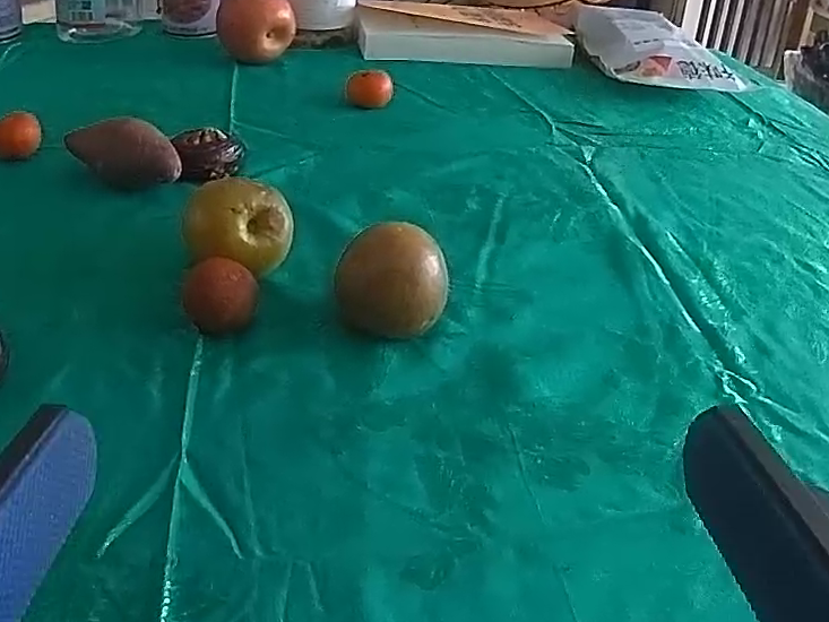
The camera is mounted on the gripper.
**Question:** Answer with the object that is smaller in real life, the red apple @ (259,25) or the dark brown round fruit @ (215,291).
**Answer:** dark brown round fruit

**Question:** Using the dark brown round fruit @ (215,291) as the anchor, say whether the small red fruit @ (365,87) is right or left of it in the image.
**Answer:** right

**Question:** Looking from the small red fruit @ (365,87) in the image, is the dark brown round fruit @ (215,291) up or down?
**Answer:** down

**Question:** The dark brown round fruit @ (215,291) is fixed. To meet it, should the red apple go farther from the camera or closer to the camera? Reply with one of those two words.
**Answer:** closer

